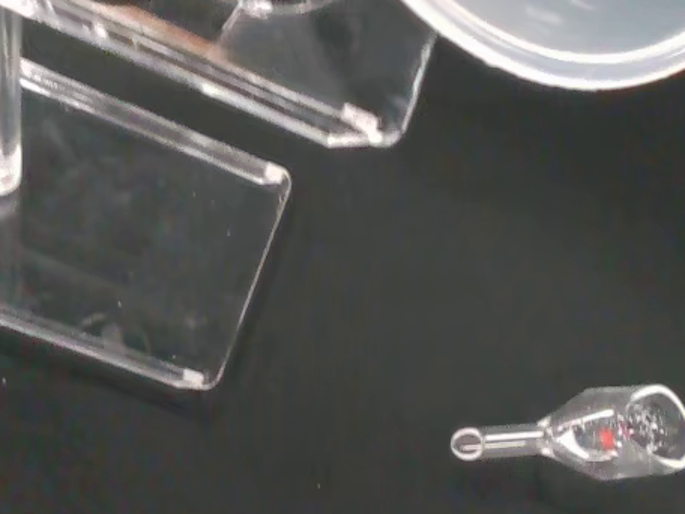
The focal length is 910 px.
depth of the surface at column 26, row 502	30 cm
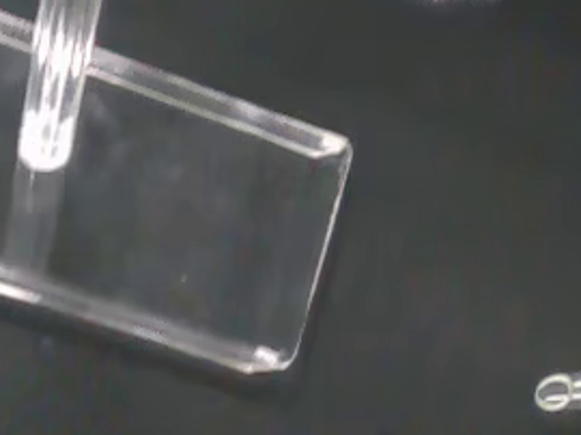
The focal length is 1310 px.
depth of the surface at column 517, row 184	50 cm
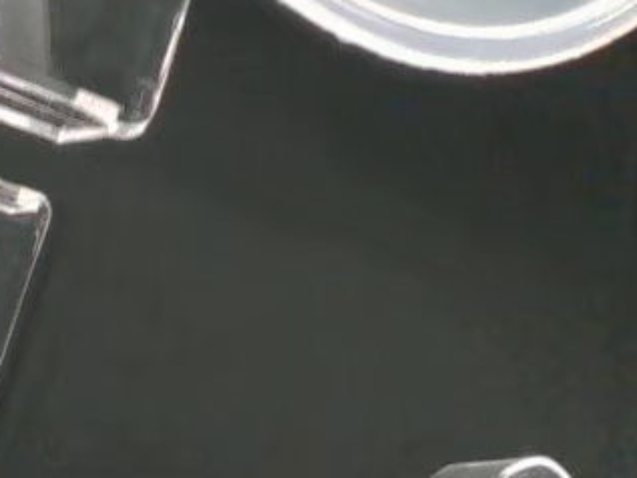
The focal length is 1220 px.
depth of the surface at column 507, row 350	42 cm
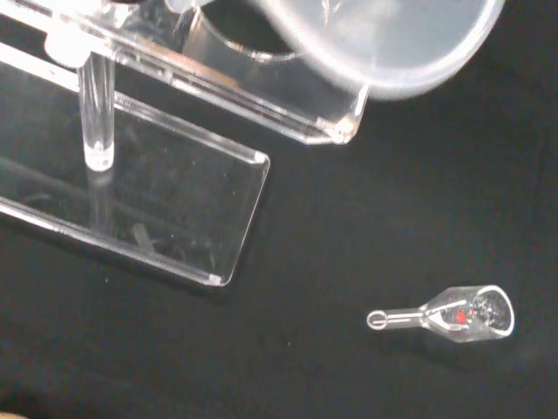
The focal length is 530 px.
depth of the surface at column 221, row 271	32 cm
